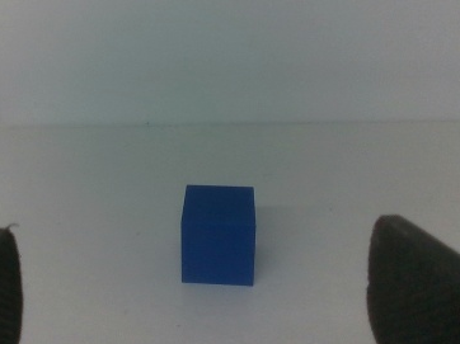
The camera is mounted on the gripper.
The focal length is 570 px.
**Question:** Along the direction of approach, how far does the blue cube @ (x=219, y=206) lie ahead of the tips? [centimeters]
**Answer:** 25.1 cm

